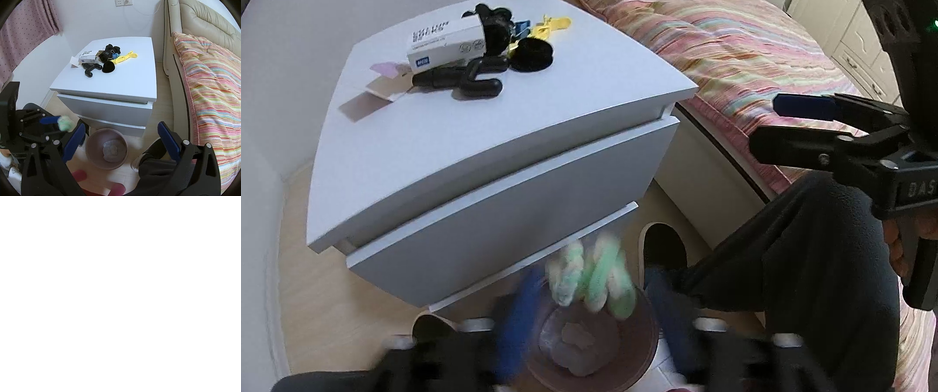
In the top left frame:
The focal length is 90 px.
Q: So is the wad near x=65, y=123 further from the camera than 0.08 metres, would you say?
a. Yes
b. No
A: a
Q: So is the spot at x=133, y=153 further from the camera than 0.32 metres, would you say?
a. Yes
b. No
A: a
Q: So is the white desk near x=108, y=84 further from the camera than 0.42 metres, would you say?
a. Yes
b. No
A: b
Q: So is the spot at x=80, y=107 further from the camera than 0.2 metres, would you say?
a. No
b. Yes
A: b
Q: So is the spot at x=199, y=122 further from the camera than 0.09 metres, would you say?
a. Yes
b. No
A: a
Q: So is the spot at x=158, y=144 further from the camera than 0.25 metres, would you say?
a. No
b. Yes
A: b
